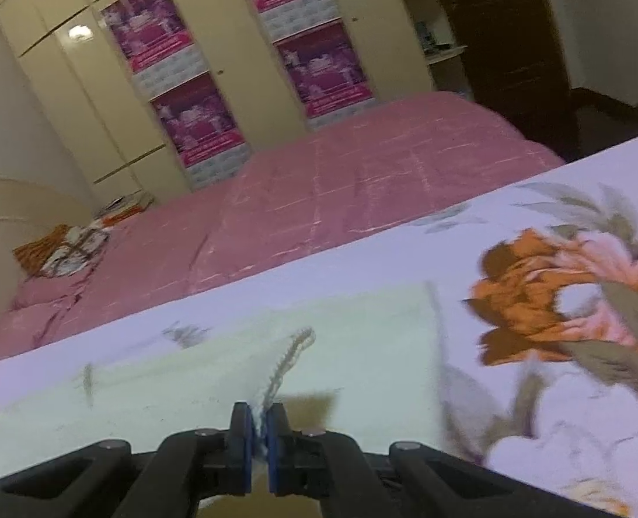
depth to the point at (505, 441): 0.17 m
the point at (331, 161) distance from lens: 1.42 m
the point at (81, 24) camera distance: 1.91 m
d(the point at (140, 252), the point at (587, 123)): 2.68 m
